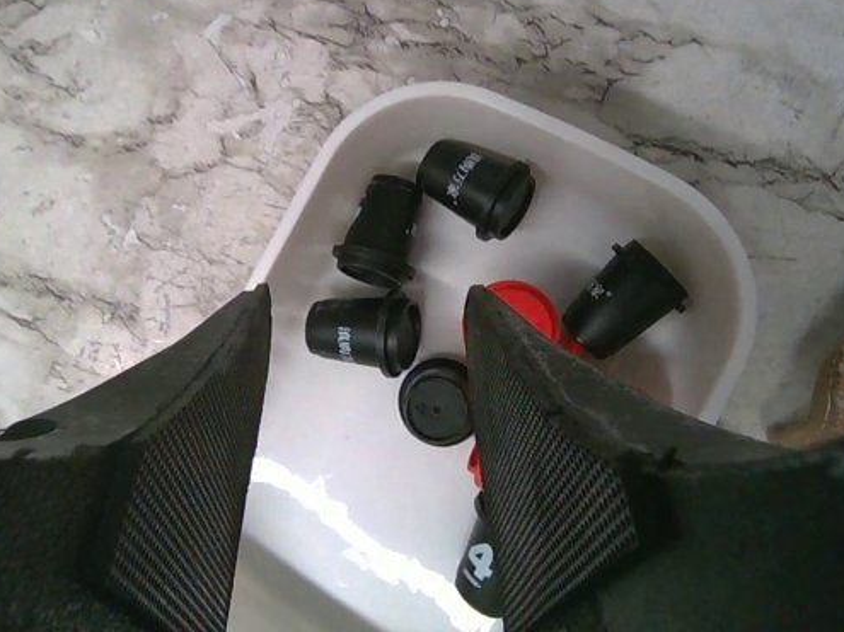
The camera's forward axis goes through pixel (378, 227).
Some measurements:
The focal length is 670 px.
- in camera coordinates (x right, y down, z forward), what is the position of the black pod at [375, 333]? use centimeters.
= (0.0, 4.3, 27.0)
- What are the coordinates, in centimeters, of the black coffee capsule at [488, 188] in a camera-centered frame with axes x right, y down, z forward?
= (4.5, -1.6, 27.1)
